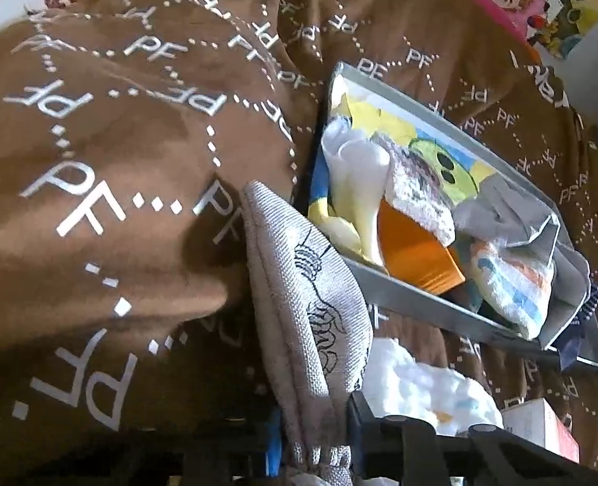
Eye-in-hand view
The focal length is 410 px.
- the surface at 94,232 depth estimate: 11 cm
- sensor-to-grey pouch @ 298,305 distance: 14 cm
- depth order the surface at 446,148 vs the surface at 275,293 - farther: the surface at 446,148
- the surface at 362,166 or the surface at 583,207 farther away: the surface at 583,207
- the surface at 456,300 camera range: 27 cm
- camera-to-surface at 84,256 distance: 11 cm
- distance from the surface at 275,293 to the grey pouch @ 298,305: 1 cm
- range the surface at 362,166 to the surface at 456,300: 12 cm
